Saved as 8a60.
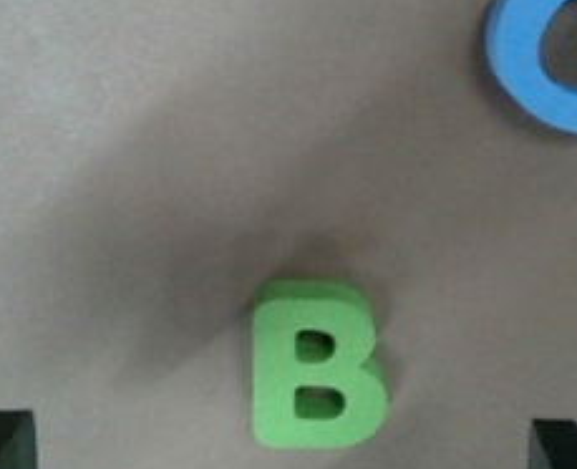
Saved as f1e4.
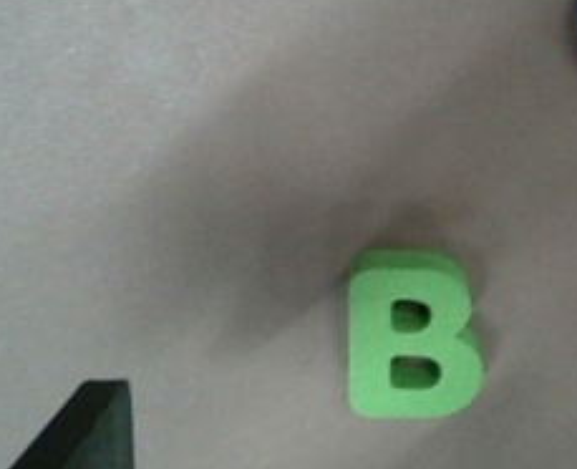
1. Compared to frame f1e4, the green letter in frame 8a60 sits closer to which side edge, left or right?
Left
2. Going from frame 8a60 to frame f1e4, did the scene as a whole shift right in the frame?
Yes
